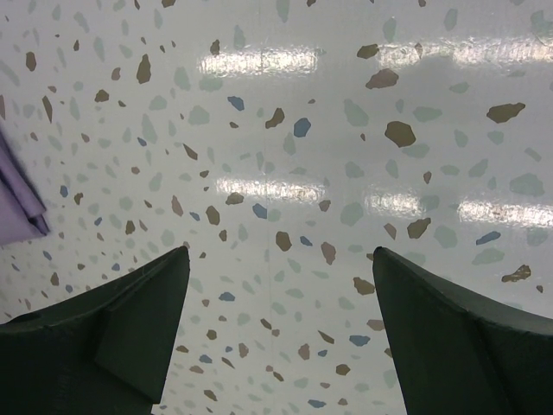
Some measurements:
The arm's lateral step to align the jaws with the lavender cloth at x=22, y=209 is 0.316m left.
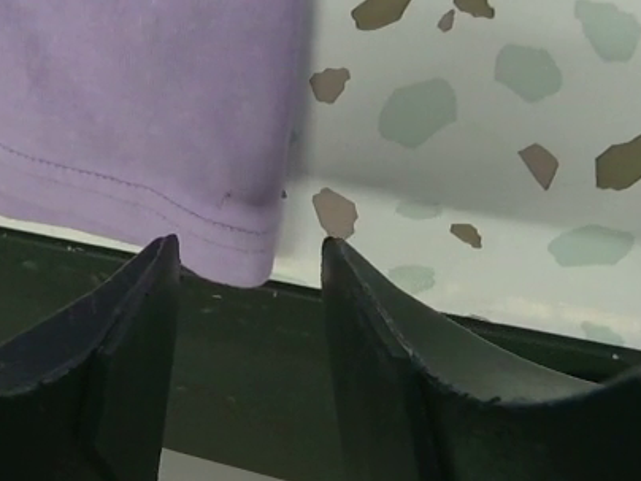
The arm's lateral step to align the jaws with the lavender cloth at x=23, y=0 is 0.057m left.
